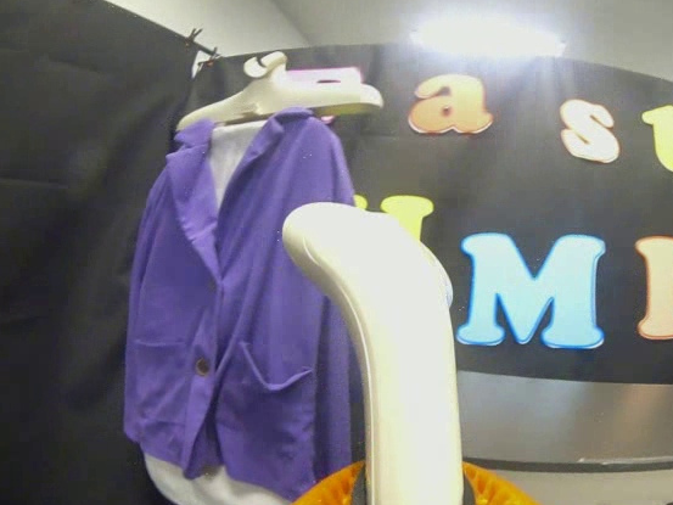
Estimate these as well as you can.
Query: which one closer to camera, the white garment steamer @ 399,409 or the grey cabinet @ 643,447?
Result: The white garment steamer
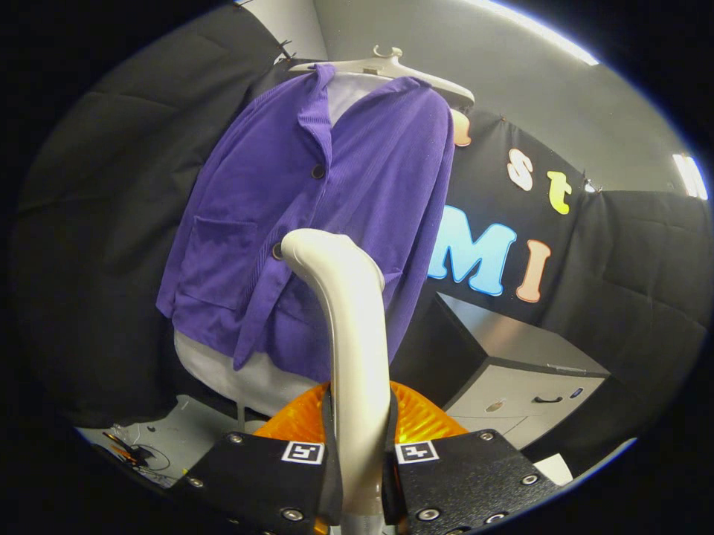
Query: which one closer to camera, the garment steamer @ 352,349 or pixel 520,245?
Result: The garment steamer @ 352,349
